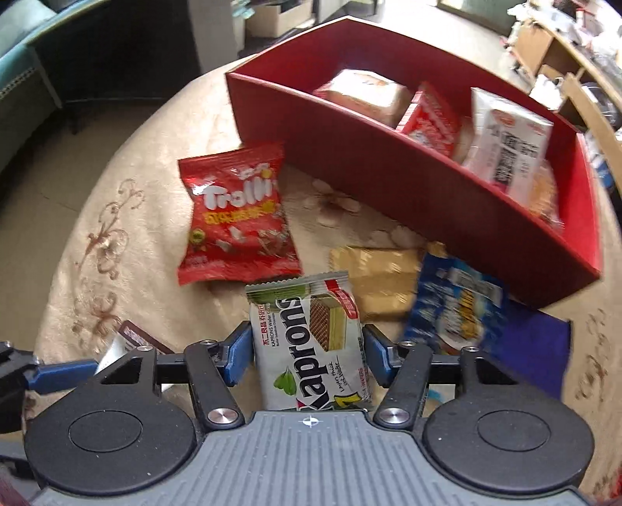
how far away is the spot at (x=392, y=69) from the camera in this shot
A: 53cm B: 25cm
B
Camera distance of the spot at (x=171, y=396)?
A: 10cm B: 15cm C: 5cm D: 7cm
B
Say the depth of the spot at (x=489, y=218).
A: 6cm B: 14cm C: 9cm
B
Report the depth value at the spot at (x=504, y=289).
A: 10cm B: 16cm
B
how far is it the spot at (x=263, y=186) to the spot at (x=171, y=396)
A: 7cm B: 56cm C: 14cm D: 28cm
C
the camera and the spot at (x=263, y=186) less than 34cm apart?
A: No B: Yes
B
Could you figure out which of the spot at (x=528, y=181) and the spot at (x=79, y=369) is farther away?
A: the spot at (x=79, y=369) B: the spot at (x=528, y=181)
B
